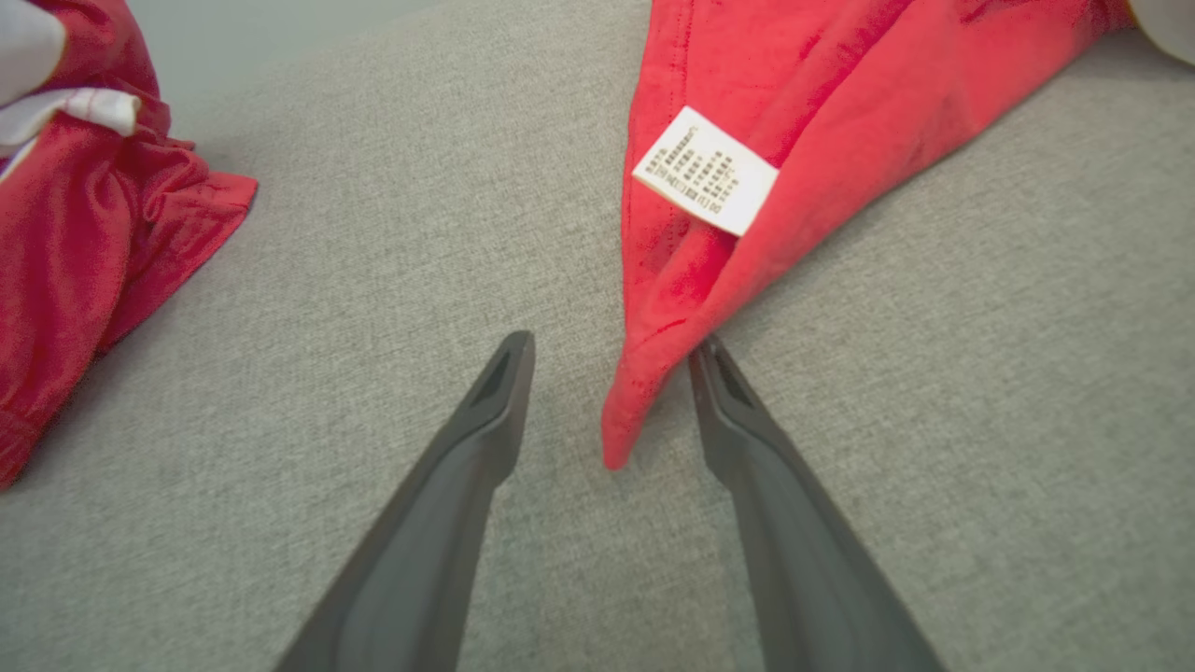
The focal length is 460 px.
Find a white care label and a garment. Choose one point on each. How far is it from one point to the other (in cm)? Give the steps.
White care label: pixel (698, 169), depth ≈ 11.0 cm
Garment: pixel (890, 105), depth ≈ 12.3 cm
Offset in the image plane ≈ 6.1 cm
Depth offset = 12.3 − 11.0 = 1.3 cm
Total distance = √(offset in the image plane² + depth offset²) = √(6.1² + 1.3²) = 6.2 cm
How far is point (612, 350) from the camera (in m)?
0.12
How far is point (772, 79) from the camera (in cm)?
16.0
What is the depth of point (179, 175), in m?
0.16
